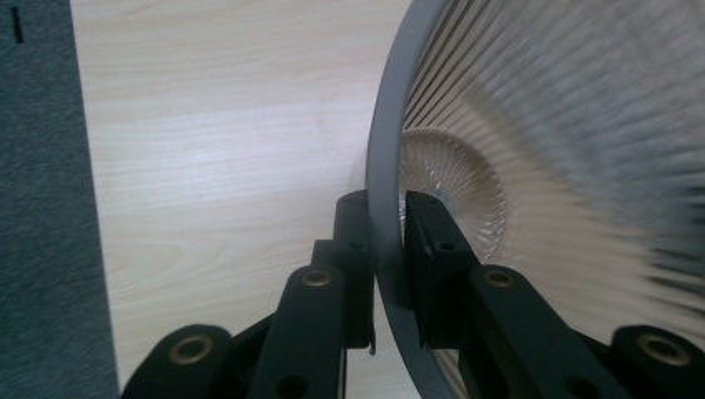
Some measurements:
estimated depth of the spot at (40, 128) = 96 centimeters
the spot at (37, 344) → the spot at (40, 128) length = 57 centimeters
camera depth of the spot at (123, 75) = 34 centimeters
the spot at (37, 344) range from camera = 93 centimeters
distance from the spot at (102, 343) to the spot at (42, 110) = 64 centimeters
